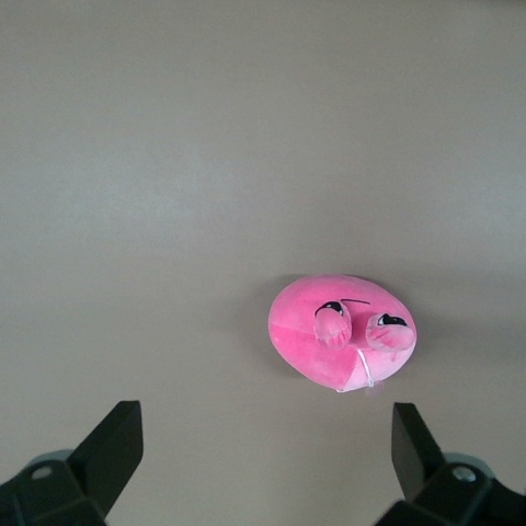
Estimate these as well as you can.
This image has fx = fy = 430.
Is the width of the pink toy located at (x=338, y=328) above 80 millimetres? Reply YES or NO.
YES

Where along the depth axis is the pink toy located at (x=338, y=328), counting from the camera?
Roughly 17.7 inches.

